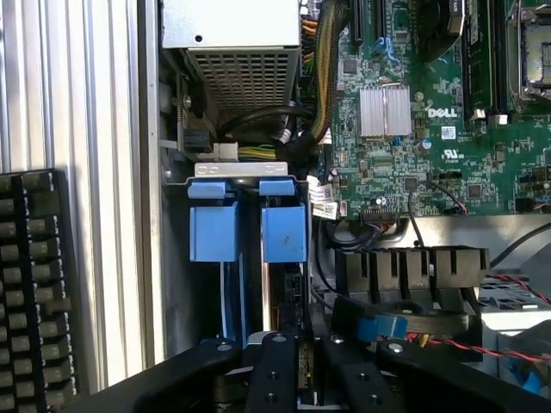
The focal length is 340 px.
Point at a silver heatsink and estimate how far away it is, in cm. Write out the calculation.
Location: (385, 112)
Edge pixels: (360, 113), (410, 110)
Apparent size = √((410 - 360)² + (113 - 110)²) = 50 px
Actual size ≈ 4.3 cm
Distance = focal length × actual size / apparent size = 340 × 4.3 / 50 = 29.2 cm
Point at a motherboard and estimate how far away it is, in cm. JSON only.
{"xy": [448, 111], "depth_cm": 30.5}
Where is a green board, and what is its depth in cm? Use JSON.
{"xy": [375, 169], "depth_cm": 30.4}
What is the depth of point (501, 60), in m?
0.296
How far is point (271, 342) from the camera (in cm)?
10.3
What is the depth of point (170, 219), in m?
0.159
